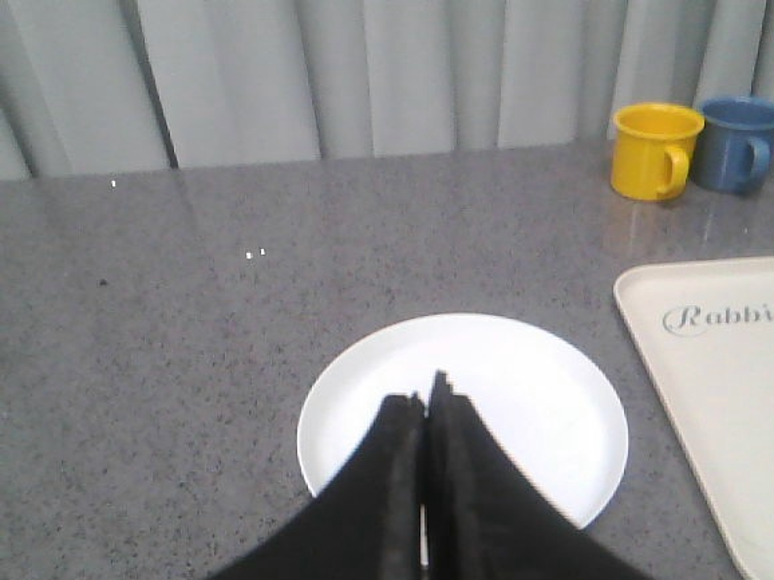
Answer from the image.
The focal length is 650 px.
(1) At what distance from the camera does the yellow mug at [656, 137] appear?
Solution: Approximately 562 mm.
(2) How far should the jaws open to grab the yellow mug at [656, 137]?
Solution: 68 mm
